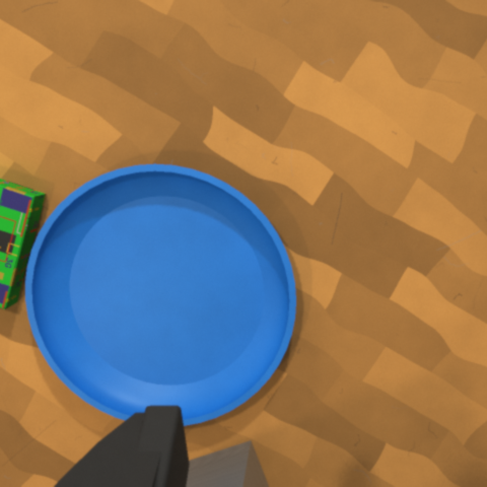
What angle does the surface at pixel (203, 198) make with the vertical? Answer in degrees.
62°

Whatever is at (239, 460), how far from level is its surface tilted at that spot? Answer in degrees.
90°

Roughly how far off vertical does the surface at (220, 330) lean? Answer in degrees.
90°

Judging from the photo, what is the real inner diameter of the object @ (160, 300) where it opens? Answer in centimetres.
14 centimetres

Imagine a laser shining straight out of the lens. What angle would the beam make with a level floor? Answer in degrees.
78°

